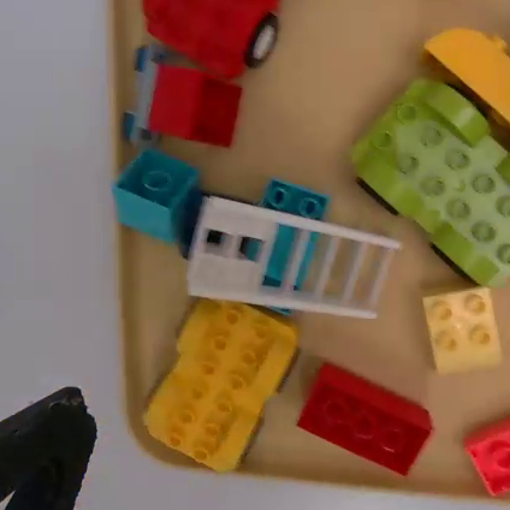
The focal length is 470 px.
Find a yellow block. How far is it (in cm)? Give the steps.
Position in the image: (460, 316)
Opposite edges: (431, 336), (496, 324)
Apparent span = sqrt((496 - 431)**2 + (336 - 324)**2) = 66 px
Physical span ~ 3.3 cm
Distance = focal length * physical span / apparent span = 470 * 3.3 / 66 = 23.5 cm
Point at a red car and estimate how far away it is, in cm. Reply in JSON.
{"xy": [211, 4], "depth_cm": 21.9}
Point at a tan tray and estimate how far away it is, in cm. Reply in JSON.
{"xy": [357, 19], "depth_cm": 23.4}
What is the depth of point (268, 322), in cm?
24.7
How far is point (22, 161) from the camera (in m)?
0.274
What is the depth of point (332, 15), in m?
0.235
